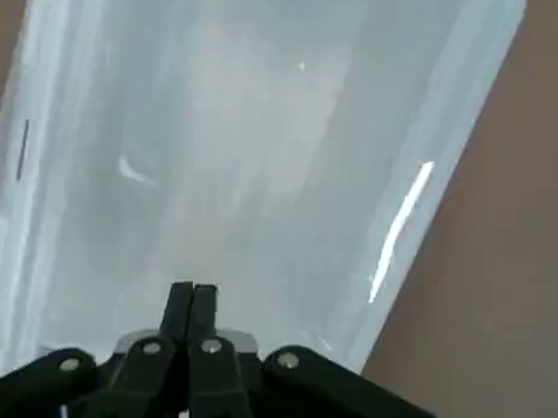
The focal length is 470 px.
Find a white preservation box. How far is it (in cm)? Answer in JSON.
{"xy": [260, 53], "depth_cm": 26.6}
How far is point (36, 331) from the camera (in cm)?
31.8
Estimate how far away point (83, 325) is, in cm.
31.6
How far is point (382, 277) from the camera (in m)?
0.322
